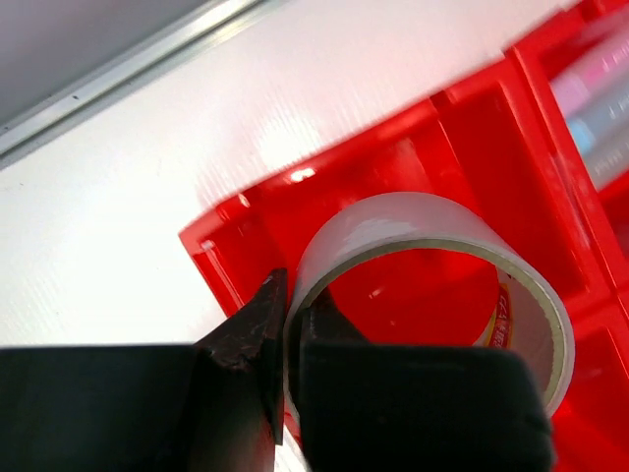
distance from camera to the spot at pixel 238,255 (cm): 22.2
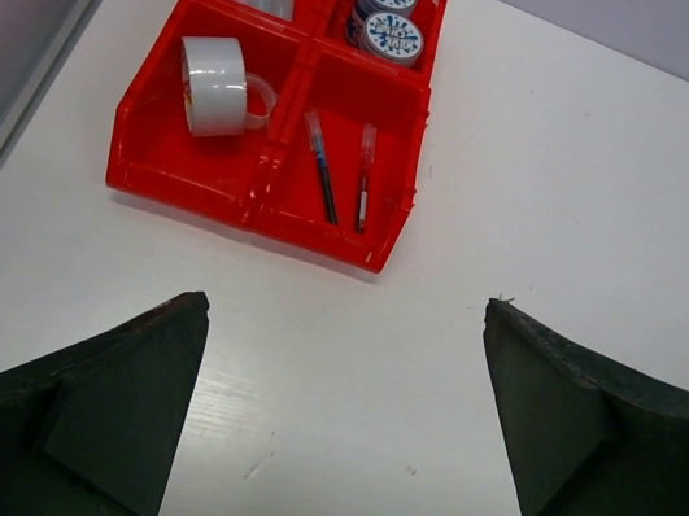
distance from camera to the spot at pixel 688,82 (cm): 73.6
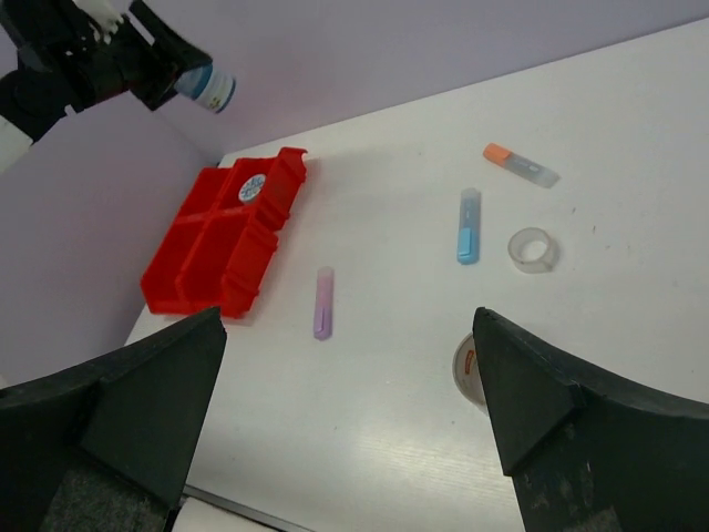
distance from camera to the spot at pixel 176,23 (cm): 78.6
